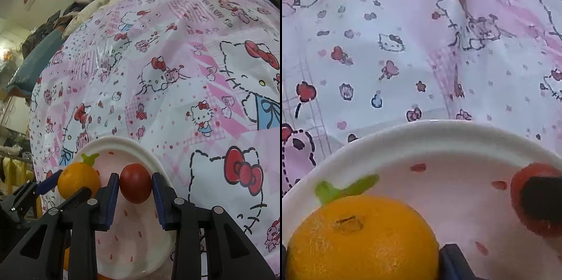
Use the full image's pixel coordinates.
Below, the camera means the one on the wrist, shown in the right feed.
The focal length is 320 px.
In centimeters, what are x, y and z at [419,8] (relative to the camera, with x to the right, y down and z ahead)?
(0.1, -9.7, 22.2)

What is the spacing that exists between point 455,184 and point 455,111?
1.82 inches

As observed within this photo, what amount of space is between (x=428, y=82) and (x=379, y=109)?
3.4 centimetres

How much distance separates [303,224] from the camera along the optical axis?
0.110 m

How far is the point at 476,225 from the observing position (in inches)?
6.58

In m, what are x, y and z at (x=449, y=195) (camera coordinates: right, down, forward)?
(0.015, 0.029, 0.170)

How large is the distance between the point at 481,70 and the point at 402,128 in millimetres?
85

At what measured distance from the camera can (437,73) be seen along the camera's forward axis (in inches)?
7.64

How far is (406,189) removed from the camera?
0.539ft

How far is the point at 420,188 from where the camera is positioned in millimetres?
167

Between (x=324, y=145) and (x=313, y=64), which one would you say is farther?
(x=313, y=64)

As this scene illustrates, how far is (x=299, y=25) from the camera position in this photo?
21.1cm

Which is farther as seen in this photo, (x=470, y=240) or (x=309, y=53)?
(x=309, y=53)

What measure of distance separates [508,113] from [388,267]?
138 millimetres

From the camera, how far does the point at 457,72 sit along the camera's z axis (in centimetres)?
20.8

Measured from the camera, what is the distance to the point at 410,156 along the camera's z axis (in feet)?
0.544

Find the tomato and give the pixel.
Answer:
[541,229]

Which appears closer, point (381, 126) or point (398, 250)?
point (398, 250)

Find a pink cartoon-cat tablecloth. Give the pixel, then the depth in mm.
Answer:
[358, 16], 208 mm
